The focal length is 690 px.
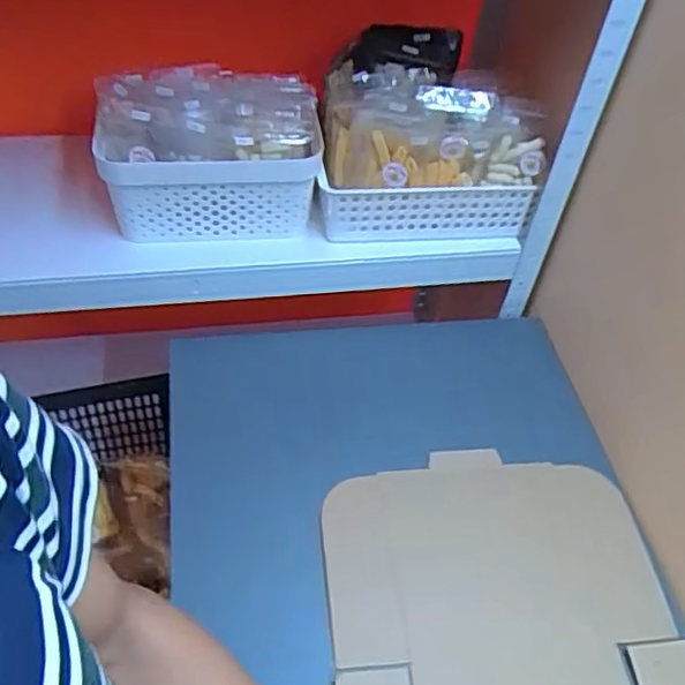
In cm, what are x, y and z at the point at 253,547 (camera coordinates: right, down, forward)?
(-13.1, 30.0, 101.0)

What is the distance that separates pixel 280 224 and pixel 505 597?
19.49 inches

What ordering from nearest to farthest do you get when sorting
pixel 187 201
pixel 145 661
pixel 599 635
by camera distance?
pixel 145 661, pixel 599 635, pixel 187 201

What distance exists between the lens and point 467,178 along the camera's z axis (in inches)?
33.54

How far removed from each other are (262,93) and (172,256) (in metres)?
0.222

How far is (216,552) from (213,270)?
443mm

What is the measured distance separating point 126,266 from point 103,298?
52 mm

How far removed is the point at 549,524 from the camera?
29.34 inches

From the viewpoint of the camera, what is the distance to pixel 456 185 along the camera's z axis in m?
0.834

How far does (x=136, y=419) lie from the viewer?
1037 millimetres

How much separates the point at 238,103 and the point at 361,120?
0.147m

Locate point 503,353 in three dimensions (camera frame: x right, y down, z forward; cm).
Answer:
(22.2, 1.5, 95.0)

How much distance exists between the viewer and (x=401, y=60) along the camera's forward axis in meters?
0.861

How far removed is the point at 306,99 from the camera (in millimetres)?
834

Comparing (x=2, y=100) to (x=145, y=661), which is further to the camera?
(x=2, y=100)

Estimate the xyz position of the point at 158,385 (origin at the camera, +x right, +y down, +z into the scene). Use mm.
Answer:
(-263, 62, 986)

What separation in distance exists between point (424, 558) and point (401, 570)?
2.7cm

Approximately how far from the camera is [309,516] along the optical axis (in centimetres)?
99.8

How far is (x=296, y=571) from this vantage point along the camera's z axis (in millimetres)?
994

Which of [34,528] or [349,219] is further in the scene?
[349,219]

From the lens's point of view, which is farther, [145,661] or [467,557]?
[467,557]

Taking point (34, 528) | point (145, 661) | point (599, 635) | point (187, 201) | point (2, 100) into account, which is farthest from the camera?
point (2, 100)

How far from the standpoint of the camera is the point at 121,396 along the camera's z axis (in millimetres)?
988
